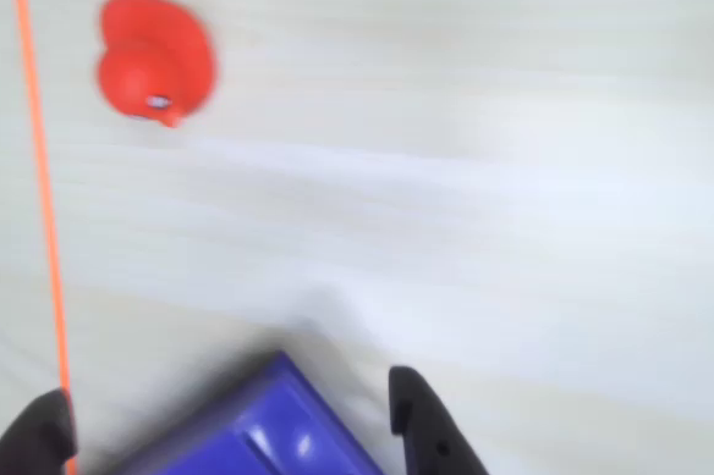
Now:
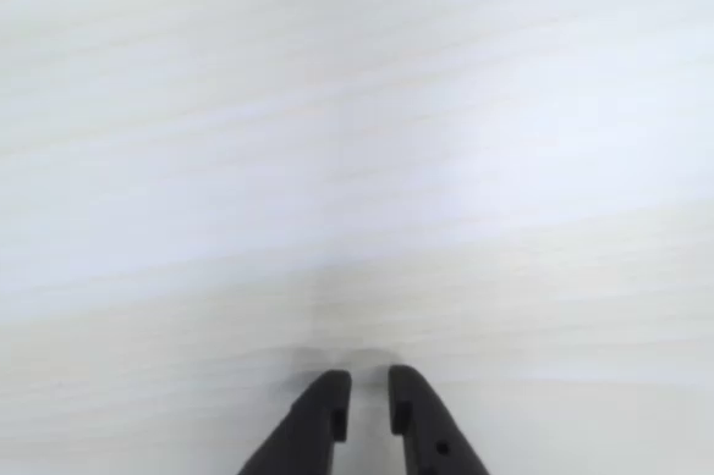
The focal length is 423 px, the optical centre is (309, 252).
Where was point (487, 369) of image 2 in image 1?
out of view
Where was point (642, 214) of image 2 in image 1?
out of view
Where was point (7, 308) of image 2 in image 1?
[466, 389]
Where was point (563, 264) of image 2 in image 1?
out of view
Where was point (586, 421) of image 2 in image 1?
out of view
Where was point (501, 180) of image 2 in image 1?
out of view
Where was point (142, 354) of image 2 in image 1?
[559, 457]
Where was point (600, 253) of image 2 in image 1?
out of view
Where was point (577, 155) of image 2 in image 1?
out of view
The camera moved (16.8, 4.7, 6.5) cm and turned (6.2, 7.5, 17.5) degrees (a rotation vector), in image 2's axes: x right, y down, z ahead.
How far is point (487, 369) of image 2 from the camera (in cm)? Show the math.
Same point in image 1: out of view, so can't triangulate
Depth ≈ 12.3 cm
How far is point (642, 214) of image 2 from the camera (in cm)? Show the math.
Same point in image 1: out of view, so can't triangulate
Depth ≈ 11.7 cm
